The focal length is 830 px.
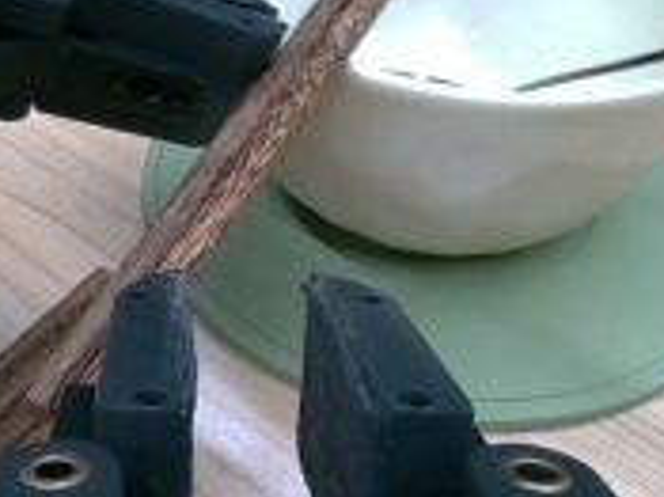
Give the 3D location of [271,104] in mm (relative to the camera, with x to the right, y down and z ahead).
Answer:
(-10, -23, 137)

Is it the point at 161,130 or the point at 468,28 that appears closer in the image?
the point at 161,130

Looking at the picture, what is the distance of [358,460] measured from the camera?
8.1cm

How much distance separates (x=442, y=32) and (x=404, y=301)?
0.312ft

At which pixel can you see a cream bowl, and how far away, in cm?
(517, 73), 25.3 cm

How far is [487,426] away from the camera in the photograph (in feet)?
0.61

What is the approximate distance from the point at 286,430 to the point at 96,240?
76 millimetres

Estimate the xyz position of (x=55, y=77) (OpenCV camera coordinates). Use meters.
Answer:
(-0.040, -0.025, 0.117)

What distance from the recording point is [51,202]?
22.4cm

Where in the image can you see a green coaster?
[552, 335]

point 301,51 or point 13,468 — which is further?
point 301,51

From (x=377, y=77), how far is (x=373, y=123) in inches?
0.43

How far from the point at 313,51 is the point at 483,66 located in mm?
122

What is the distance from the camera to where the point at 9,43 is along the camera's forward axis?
105mm

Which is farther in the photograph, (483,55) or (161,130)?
(483,55)

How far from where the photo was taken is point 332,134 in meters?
0.17

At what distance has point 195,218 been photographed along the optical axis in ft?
0.36

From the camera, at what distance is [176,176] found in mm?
231

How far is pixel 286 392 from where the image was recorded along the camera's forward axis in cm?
18.8
